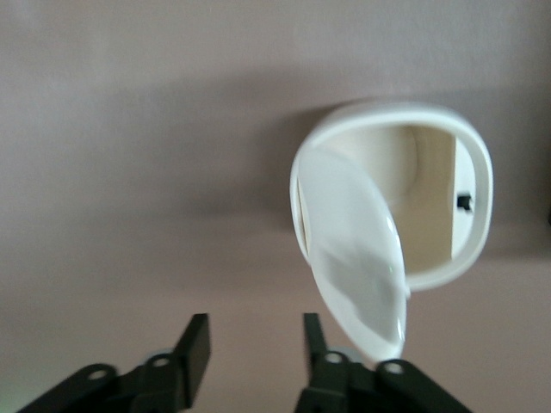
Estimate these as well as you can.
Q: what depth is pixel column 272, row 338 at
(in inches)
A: about 18 in
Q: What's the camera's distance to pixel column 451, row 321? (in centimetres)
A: about 41 cm
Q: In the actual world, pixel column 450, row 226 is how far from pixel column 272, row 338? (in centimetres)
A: about 31 cm
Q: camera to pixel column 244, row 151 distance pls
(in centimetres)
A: about 37 cm
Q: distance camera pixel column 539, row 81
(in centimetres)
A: about 30 cm
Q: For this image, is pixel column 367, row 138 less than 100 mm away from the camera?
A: no
